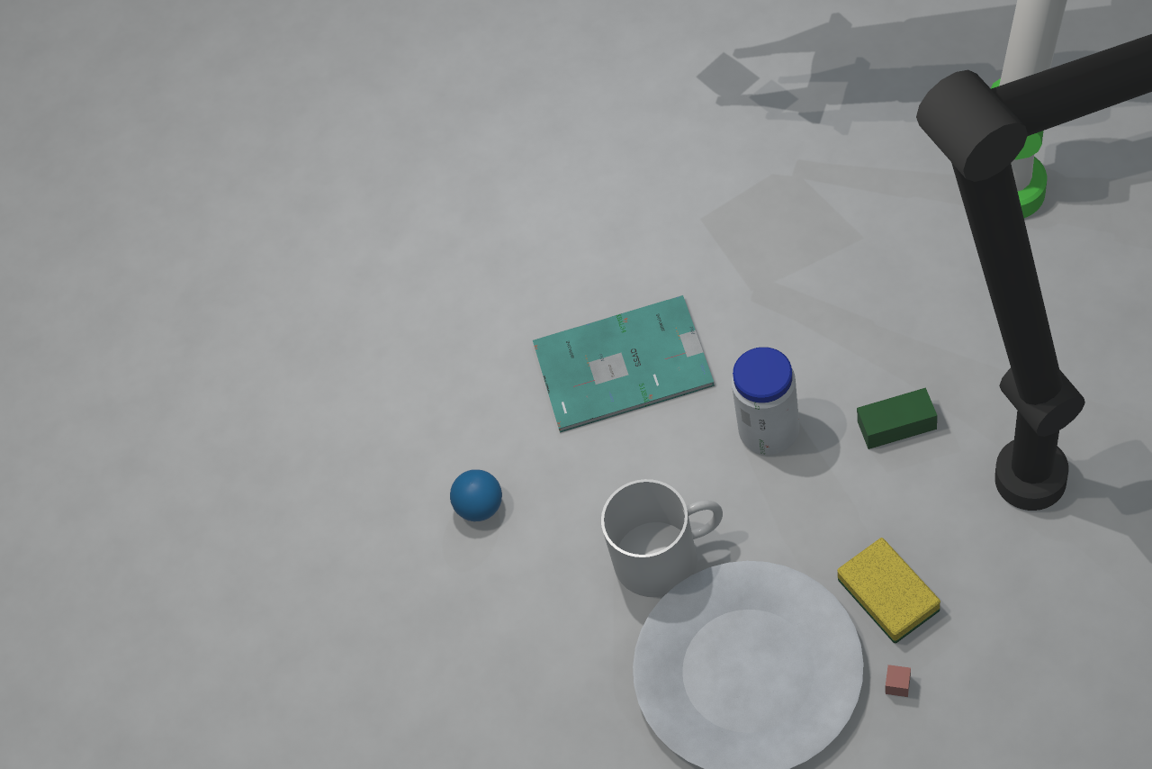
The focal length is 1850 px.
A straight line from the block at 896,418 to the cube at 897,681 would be 1 foot long.
